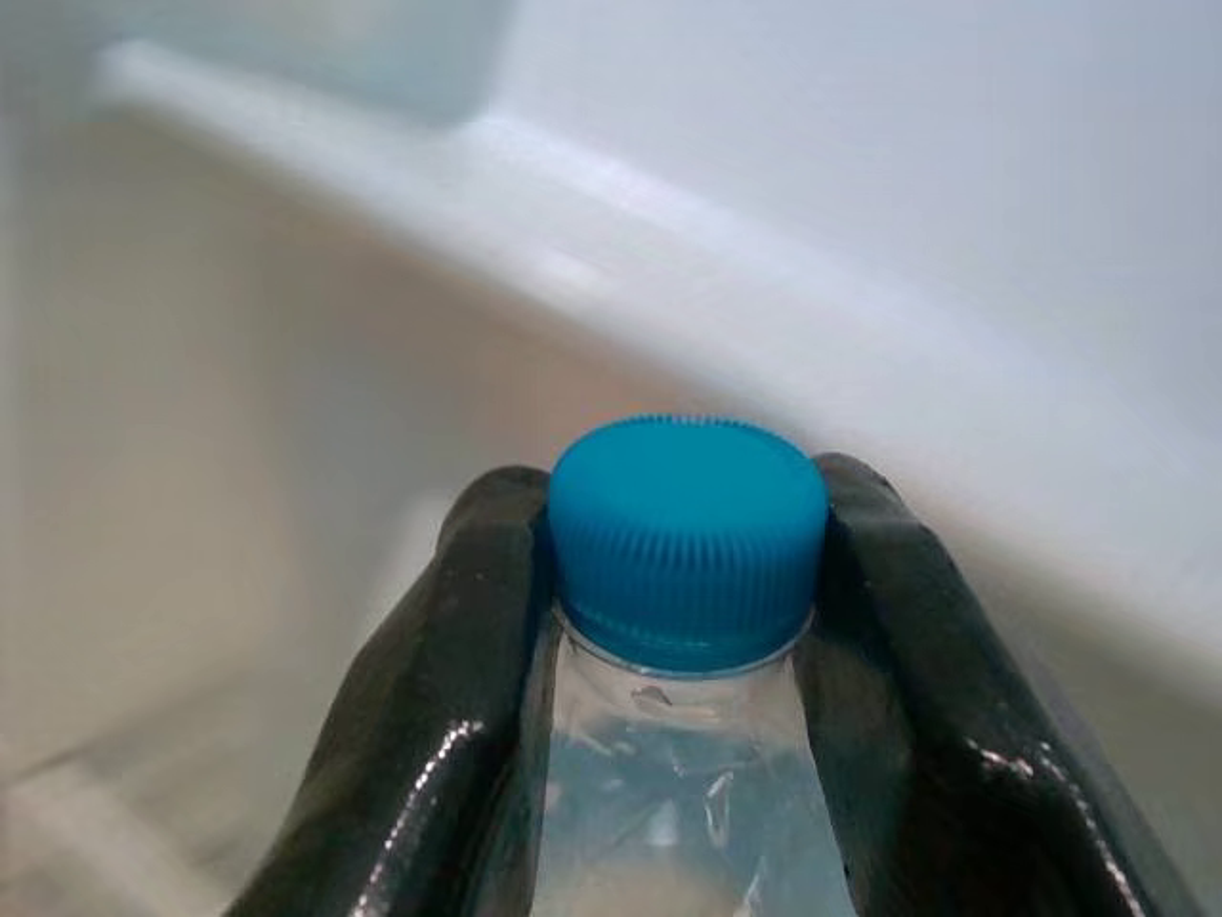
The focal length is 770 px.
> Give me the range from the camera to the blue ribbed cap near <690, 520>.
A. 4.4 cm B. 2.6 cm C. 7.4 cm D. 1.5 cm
C
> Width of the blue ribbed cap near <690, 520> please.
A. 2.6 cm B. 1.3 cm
A
